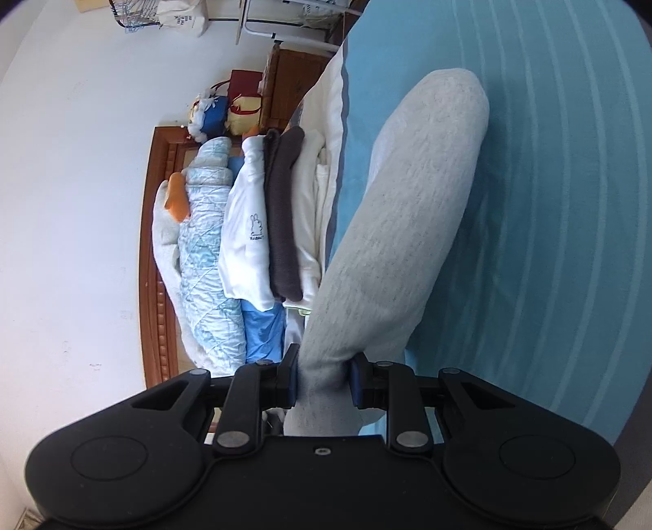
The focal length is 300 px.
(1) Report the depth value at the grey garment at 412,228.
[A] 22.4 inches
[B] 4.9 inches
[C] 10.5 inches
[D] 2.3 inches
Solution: B
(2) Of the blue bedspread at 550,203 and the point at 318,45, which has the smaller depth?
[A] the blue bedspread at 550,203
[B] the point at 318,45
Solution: A
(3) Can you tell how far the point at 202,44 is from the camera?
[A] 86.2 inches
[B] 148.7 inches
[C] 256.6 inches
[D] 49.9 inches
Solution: D
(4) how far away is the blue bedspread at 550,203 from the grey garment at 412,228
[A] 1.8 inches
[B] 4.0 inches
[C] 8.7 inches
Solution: B
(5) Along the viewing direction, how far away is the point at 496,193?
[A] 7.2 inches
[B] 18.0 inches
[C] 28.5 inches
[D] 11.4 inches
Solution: A
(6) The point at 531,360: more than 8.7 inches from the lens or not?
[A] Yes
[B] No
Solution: B
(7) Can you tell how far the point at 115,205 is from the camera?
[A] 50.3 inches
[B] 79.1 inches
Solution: A
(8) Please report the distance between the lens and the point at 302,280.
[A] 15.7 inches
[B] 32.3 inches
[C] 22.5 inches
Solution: C
